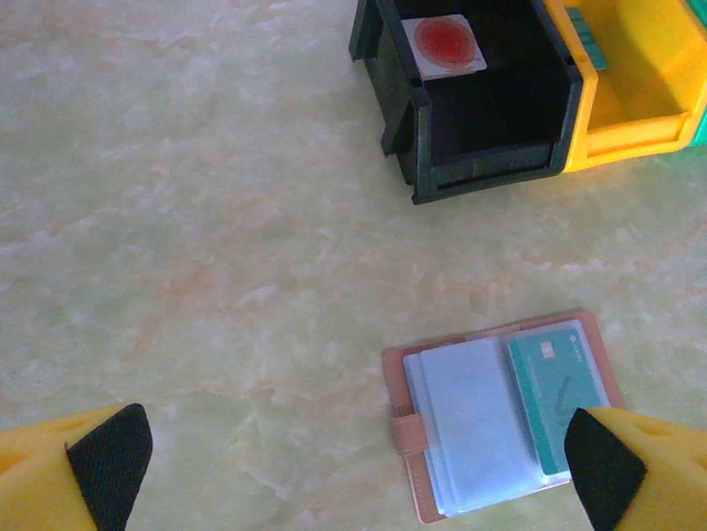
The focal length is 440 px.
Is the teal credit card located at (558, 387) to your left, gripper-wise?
nope
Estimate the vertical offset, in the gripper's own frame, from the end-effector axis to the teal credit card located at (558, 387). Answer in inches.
down 5.5in
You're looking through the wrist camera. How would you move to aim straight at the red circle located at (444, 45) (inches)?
right 2.7in; up 2.2in
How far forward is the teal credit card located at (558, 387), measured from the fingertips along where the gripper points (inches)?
5.7in
